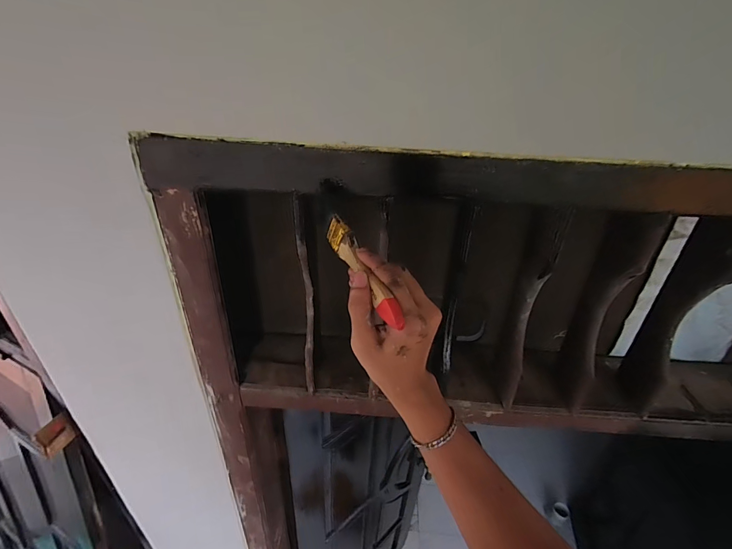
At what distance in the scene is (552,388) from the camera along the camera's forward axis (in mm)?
553

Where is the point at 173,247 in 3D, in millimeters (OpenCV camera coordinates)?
(-237, -33, 430)

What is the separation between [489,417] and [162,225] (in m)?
0.535

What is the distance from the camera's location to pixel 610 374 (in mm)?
601

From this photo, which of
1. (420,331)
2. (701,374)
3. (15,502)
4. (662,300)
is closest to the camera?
(420,331)

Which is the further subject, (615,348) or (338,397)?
(615,348)

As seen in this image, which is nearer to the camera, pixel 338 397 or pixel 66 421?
pixel 338 397

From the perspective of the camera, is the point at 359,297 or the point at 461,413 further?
the point at 461,413

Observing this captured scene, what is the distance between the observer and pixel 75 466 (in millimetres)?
712

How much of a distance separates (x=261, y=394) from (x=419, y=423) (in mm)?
326

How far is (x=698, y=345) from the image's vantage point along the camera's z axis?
614 millimetres

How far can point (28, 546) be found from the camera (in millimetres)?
1119

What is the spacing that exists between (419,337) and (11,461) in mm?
1371

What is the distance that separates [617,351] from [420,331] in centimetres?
53.6

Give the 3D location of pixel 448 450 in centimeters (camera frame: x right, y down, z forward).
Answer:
(7.4, 15.7, 31.1)

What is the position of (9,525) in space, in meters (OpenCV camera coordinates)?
(-1.139, 0.801, 1.119)

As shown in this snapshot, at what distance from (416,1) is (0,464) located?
1641 mm

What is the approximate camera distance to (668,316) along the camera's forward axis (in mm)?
488

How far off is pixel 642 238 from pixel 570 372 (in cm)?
25.2

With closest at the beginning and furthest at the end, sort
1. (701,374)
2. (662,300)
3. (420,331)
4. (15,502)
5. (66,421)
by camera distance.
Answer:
1. (420,331)
2. (662,300)
3. (701,374)
4. (66,421)
5. (15,502)

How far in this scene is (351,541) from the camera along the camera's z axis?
1.526m

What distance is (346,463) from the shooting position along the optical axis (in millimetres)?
1621

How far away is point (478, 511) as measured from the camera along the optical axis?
30.5cm
